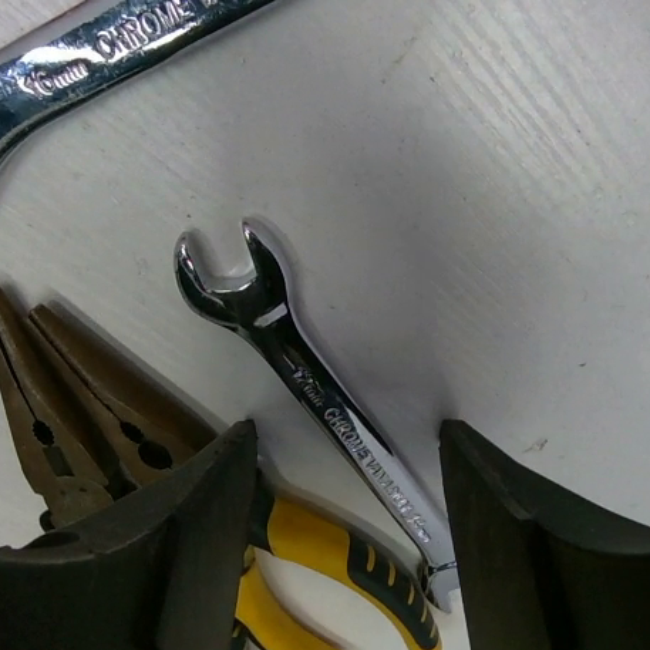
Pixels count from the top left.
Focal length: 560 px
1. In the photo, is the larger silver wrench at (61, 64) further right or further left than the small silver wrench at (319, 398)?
left
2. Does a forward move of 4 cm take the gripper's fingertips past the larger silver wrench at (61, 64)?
Yes
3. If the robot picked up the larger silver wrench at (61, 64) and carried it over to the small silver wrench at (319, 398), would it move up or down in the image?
down
